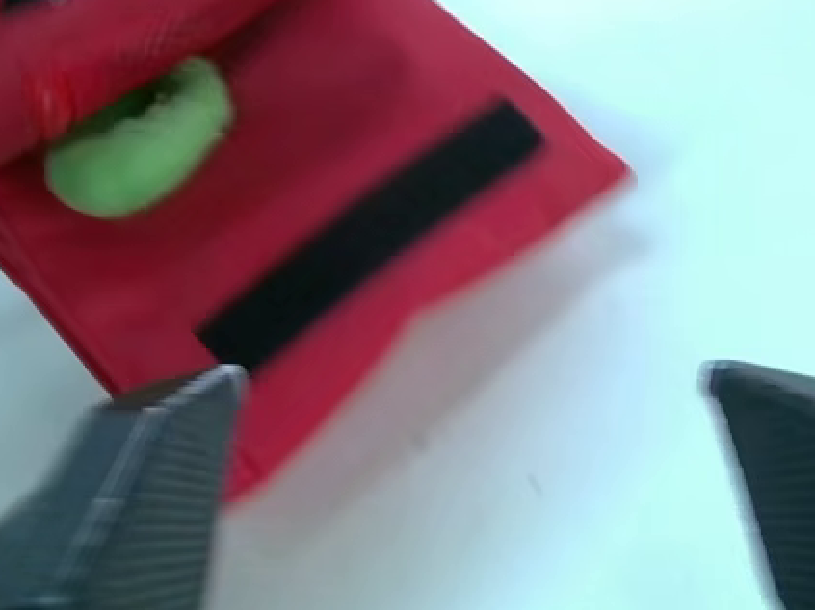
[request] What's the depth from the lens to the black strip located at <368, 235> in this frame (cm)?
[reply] The black strip located at <368, 235> sits about 22.0 centimetres away.
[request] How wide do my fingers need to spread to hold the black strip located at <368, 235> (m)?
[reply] 0.021 metres, roughly.
